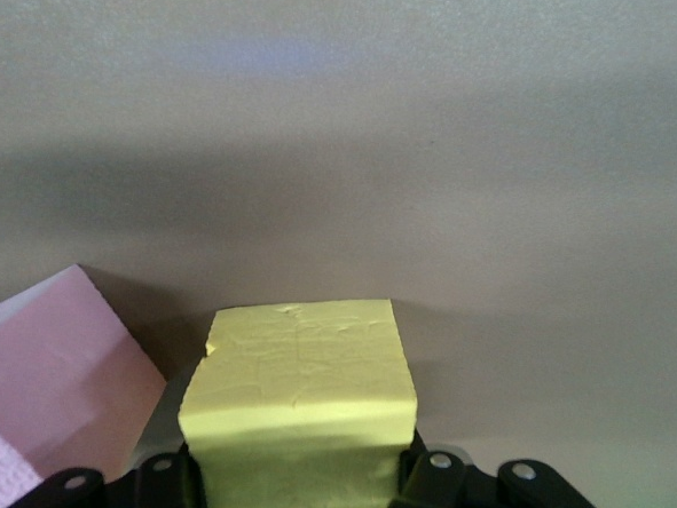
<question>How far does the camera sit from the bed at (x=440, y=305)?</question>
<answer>not in view</answer>
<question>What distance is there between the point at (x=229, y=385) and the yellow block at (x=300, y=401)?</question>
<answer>~0.8 inches</answer>
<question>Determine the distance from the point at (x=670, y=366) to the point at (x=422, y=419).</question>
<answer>~4.0 inches</answer>
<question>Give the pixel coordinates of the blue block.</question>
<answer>not in view</answer>
